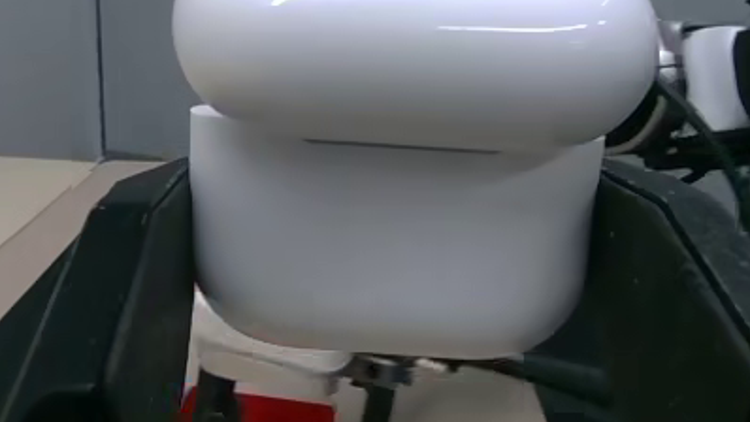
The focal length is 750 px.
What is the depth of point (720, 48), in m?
0.328
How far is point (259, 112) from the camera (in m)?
0.077
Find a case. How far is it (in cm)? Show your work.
Location: (398, 183)
Endpoints: (191, 133), (601, 160)
Span in the image = √((601 − 191)² + (160 − 133)²) = 411 px
Physical span ≈ 4.8 cm
Depth = focal length × physical span ÷ span in the image = 750 × 4.8 ÷ 411 = 8.8 cm
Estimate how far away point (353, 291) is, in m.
0.088
